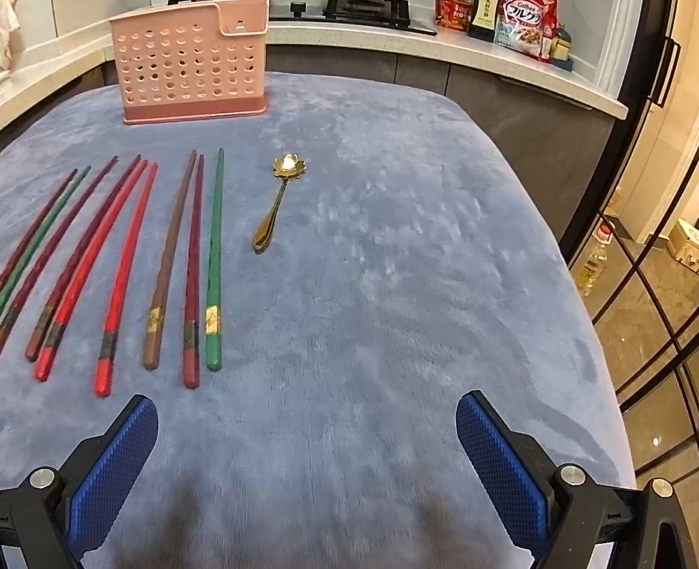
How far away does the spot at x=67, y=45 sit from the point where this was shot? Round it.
approximately 58 centimeters
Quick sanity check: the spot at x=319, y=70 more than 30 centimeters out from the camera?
yes
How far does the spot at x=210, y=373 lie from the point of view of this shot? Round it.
approximately 18 centimeters
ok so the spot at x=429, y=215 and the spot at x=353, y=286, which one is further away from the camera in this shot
the spot at x=429, y=215
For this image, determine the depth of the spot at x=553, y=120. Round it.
approximately 78 centimeters
